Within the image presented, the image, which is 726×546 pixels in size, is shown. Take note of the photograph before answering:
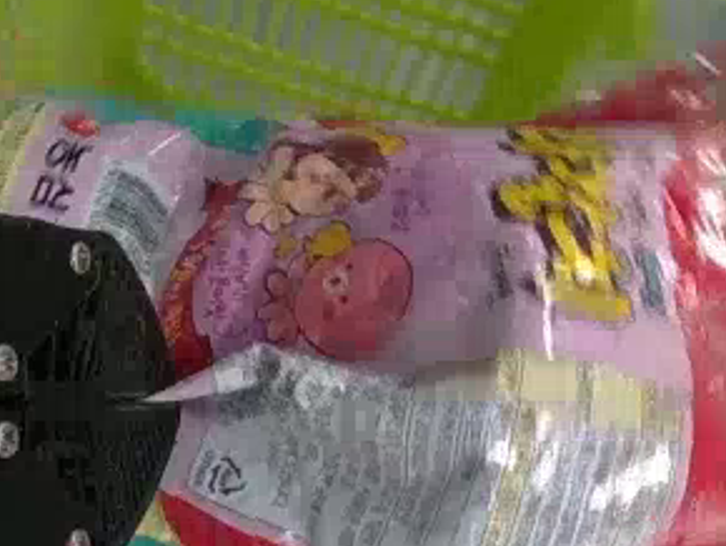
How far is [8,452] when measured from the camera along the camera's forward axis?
0.450 feet

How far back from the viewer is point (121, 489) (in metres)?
0.165

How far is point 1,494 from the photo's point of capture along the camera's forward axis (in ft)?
0.448

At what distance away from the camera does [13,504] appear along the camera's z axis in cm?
13.9

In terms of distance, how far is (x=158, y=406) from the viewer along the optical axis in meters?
0.174

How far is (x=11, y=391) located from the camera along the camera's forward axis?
0.138 m

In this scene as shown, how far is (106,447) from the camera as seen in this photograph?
0.529 ft
